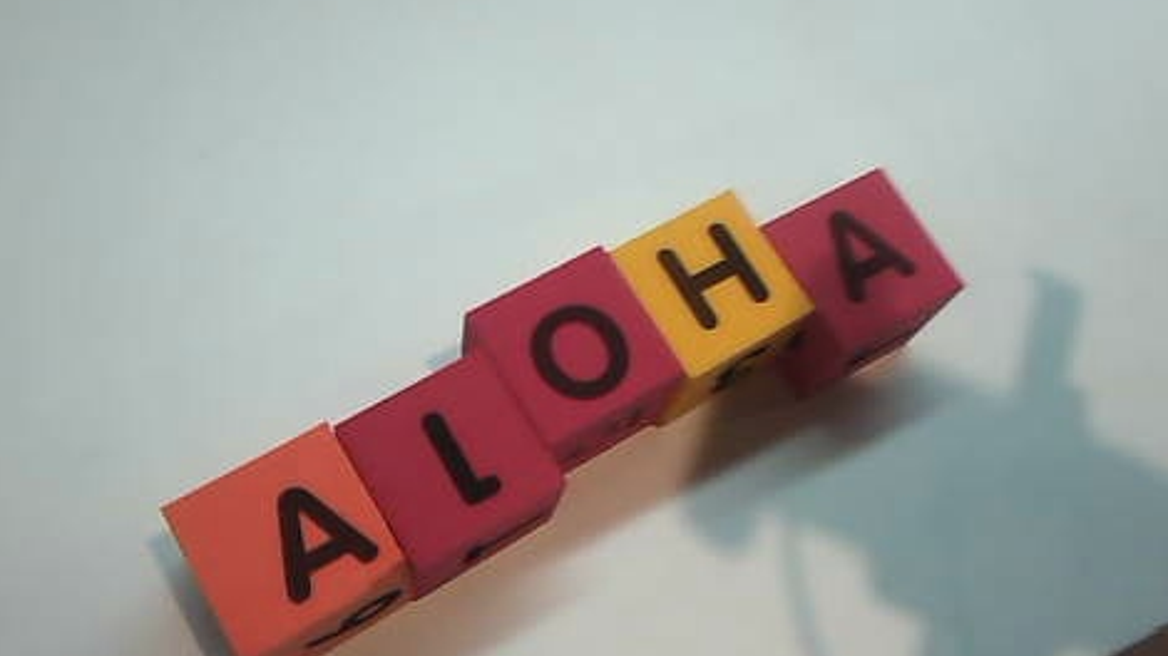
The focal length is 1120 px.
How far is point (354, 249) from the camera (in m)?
0.41
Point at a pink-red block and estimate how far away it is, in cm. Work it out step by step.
Pixel: (572, 344)
Edge pixels: (529, 284), (621, 437)
Apparent size = sqrt((621 - 529)^2 + (437 - 284)^2) = 179 px
Physical size: about 5.9 cm
Distance from the camera = focal length * physical size / apparent size = 1120 * 5.9 / 179 = 36.9 cm
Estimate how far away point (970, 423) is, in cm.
41.2
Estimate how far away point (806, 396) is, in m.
0.40
